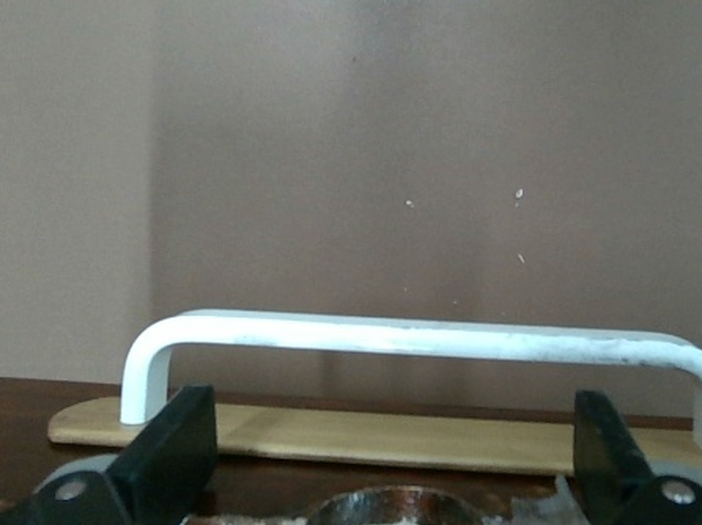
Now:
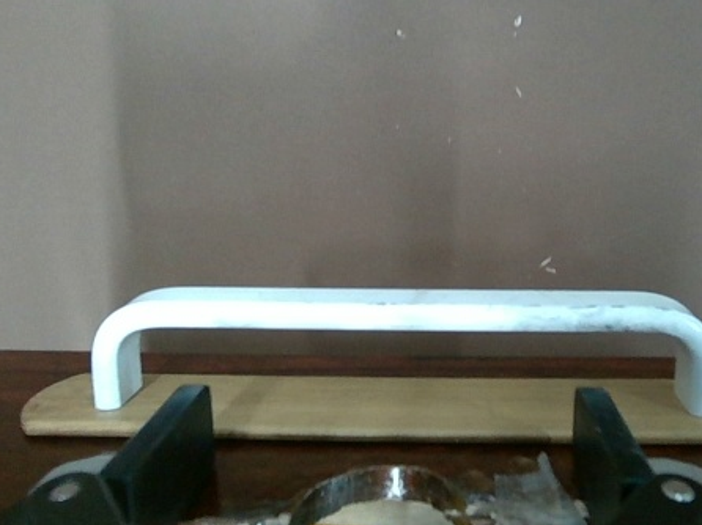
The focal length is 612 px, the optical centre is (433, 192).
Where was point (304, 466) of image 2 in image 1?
moved
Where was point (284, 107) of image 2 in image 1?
[298, 269]
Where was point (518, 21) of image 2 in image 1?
[519, 193]
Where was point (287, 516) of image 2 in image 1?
moved
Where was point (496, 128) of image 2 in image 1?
[500, 291]
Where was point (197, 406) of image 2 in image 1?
on the gripper
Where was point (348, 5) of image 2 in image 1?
[362, 177]
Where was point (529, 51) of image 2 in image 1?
[530, 220]
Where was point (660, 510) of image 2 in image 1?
on the gripper
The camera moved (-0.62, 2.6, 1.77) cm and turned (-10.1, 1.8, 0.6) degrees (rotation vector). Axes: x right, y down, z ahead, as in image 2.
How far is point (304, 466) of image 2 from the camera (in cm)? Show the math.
In image 1: it moved, so can't triangulate
Depth by eye ≈ 16.7 cm
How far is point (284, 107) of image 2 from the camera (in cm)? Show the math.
In image 1: (298, 269)
Lens distortion: small
Without the rotation = (298, 269) rotated by (10.1, -1.8, -0.6) degrees = (279, 162)
Disparity in y = 162 - 107 = 55 px
Pixels from centre = 162 - 192 = -30 px
Depth = (focal length × move down - pixels from centre × move ahead) / disparity = (612 × 2.6 - (-30) × 1.77) / 55 = (1591.2 - (-53.1)) / 55 = 1644.3 / 55 = 29.9 cm
